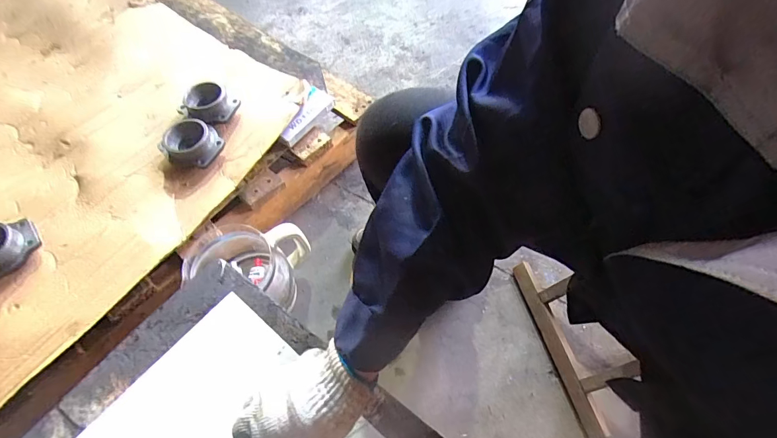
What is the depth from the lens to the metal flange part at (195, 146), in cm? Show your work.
Edge pixels: (159, 144), (224, 144)
True span across the line of sight ~ 13.0 cm
Apparent span = 224 - 159 = 65 px
Focal length ~ 400 px
Distance from the camera = focal length * true span / apparent span = 400 * 13.0 / 65 = 80.0 cm
